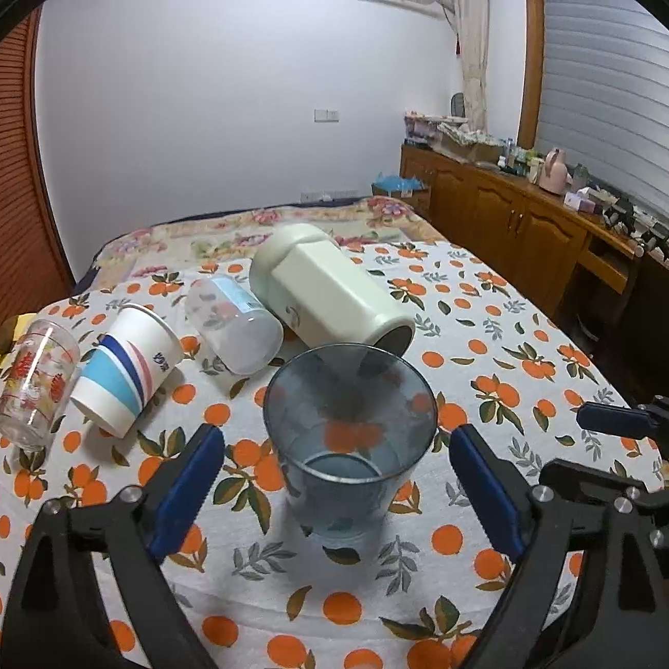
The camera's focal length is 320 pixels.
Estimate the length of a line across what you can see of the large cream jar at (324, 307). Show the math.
Physical span ~ 7.0 cm
Edge pixels: (298, 336), (360, 269)
Apparent span = sqrt((360 - 298)**2 + (336 - 269)**2) = 91 px
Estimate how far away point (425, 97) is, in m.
1.766
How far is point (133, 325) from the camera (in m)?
0.195
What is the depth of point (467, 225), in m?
1.626
